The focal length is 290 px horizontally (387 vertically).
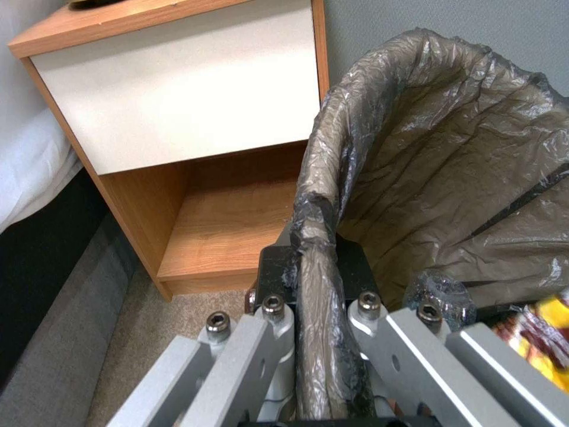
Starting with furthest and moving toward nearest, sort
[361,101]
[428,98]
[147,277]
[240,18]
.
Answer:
1. [147,277]
2. [240,18]
3. [428,98]
4. [361,101]

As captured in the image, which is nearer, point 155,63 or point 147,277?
point 155,63

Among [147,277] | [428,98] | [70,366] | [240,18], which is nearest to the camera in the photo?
[428,98]

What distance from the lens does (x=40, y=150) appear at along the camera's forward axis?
374 mm

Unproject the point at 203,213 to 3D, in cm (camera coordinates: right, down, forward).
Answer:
(-18.1, -0.4, 64.9)

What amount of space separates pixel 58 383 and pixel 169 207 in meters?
0.294

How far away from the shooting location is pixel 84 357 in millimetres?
492

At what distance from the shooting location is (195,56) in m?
0.357

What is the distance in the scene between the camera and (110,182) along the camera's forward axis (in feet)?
1.487

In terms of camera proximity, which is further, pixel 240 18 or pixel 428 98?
pixel 240 18

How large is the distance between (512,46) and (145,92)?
2.032 feet

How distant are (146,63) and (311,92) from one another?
21.3 cm

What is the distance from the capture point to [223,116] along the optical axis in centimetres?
40.1

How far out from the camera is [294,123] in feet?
1.367

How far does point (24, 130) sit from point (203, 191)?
1.162 feet

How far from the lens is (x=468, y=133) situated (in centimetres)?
18.2

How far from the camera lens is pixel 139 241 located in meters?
0.522

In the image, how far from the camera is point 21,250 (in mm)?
372

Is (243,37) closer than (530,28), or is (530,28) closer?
(243,37)

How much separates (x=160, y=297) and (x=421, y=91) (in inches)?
23.31

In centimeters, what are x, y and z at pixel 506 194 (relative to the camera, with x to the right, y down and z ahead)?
(14.8, -1.1, 18.9)

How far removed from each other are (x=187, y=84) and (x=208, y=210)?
1.000ft

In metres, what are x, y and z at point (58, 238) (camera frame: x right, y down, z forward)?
(-0.334, 0.026, 0.424)
